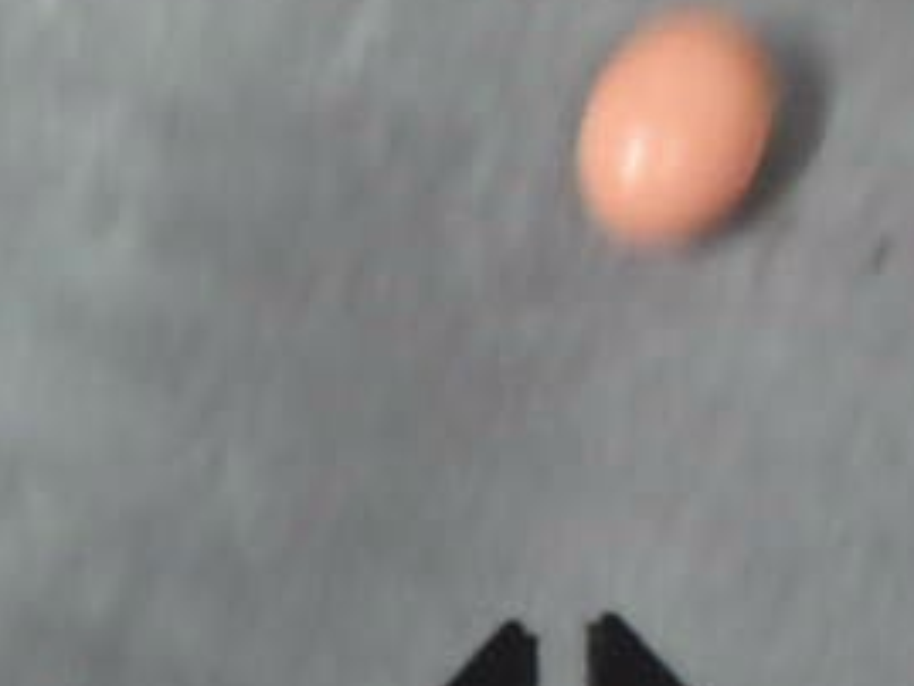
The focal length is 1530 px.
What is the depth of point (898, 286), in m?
0.35
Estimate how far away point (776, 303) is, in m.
0.36
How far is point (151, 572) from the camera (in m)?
0.38
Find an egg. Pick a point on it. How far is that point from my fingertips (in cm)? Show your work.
Where the fingertips would meet: pixel (565, 665), depth ≈ 12.3 cm
Egg: pixel (681, 106), depth ≈ 35.1 cm
Ahead = object depth - fingertip depth = 35.1 - 12.3 = 22.8 cm
Right of the fingertips ≈ 2.8 cm
Down from the fingertips ≈ -7.3 cm
Distance = sqrt(ahead^2 + right^2 + down^2) = sqrt(22.8^2 + 2.8^2 + (-7.3)^2) = 24.1 cm
